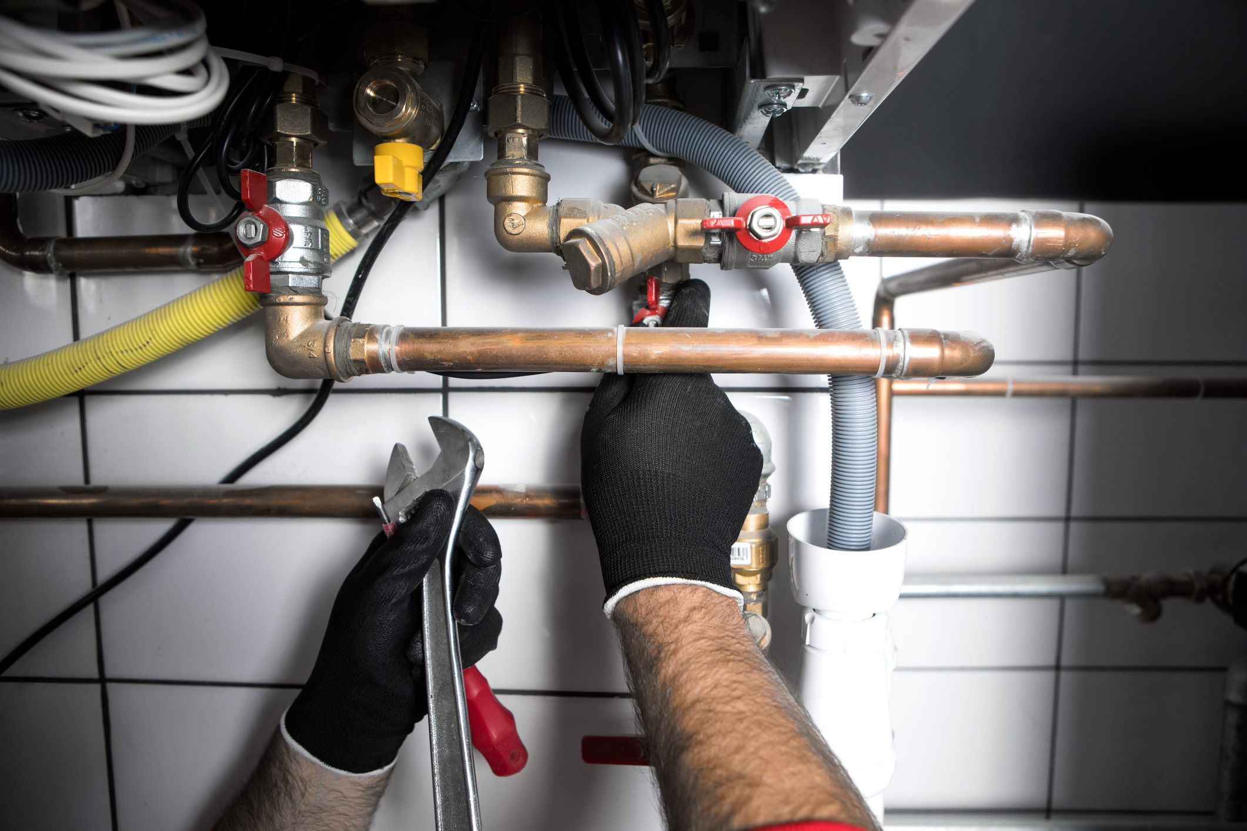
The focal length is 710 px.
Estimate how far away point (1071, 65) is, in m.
0.496
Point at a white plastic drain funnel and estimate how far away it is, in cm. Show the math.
Position in the image: (851, 643)
Edges: (823, 508), (881, 823)
Span in pixels = √((881 − 823)² + (823 − 508)²) = 320 px
Real span ≈ 18.2 cm
Depth = focal length × real span ÷ span in pixels = 710 × 18.2 ÷ 320 = 40.4 cm
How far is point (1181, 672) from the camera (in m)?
0.527
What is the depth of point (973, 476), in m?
0.511
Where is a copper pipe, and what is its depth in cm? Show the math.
Position in the image: (667, 349)
Edges: (353, 349), (992, 354)
Span in pixels = √((992 − 353)² + (354 − 349)²) = 639 px
Real span ≈ 32.3 cm
Depth = focal length × real span ÷ span in pixels = 710 × 32.3 ÷ 639 = 35.9 cm
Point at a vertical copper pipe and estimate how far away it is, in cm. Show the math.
Position in the image: (883, 414)
Edges: (881, 292), (883, 511)
Span in pixels = √((883 − 881)² + (511 − 292)²) = 219 px
Real span ≈ 14.5 cm
Depth = focal length × real span ÷ span in pixels = 710 × 14.5 ÷ 219 = 47.0 cm
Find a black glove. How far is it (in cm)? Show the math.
Position in the image: (667, 472)
Edges: (657, 585), (685, 283)
Span in pixels = √((685 − 657)² + (585 − 283)²) = 303 px
Real span ≈ 16.5 cm
Depth = focal length × real span ÷ span in pixels = 710 × 16.5 ÷ 303 = 38.7 cm
